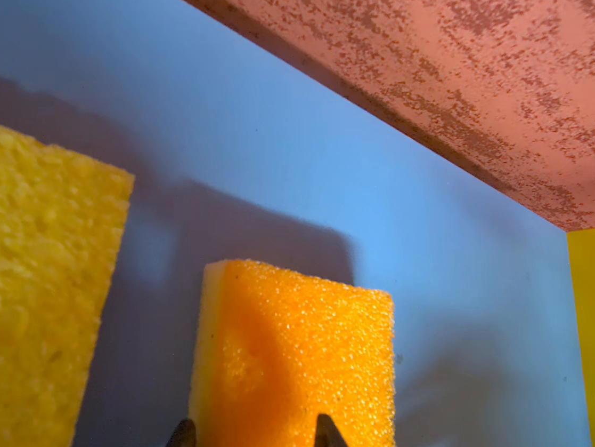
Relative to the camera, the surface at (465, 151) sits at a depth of 12.7 in.
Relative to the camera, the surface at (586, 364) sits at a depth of 11.7 in.
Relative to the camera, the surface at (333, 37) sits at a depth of 8.8 in.
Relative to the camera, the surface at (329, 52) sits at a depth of 9.3 in.
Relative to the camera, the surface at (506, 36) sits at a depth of 8.4 in.
